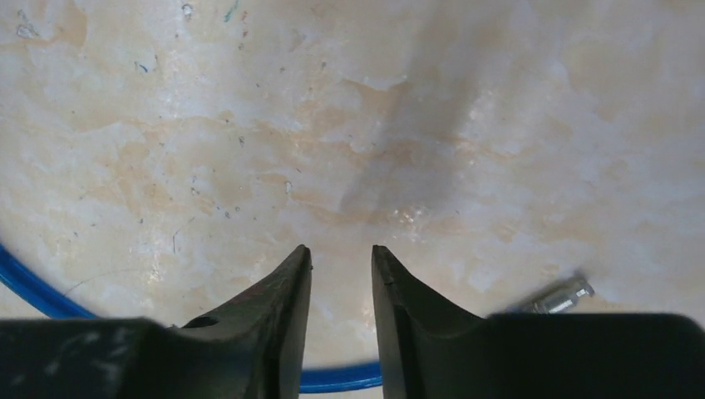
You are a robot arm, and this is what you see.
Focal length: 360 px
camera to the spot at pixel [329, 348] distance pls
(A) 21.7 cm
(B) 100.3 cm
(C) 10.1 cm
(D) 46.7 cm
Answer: (A)
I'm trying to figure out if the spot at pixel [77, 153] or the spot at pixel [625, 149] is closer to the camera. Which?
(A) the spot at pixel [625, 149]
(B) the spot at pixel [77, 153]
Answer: (A)
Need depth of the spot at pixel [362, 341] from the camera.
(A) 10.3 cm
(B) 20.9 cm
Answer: (B)
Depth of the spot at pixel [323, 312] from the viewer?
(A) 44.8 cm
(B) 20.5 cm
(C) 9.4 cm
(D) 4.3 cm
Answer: (B)
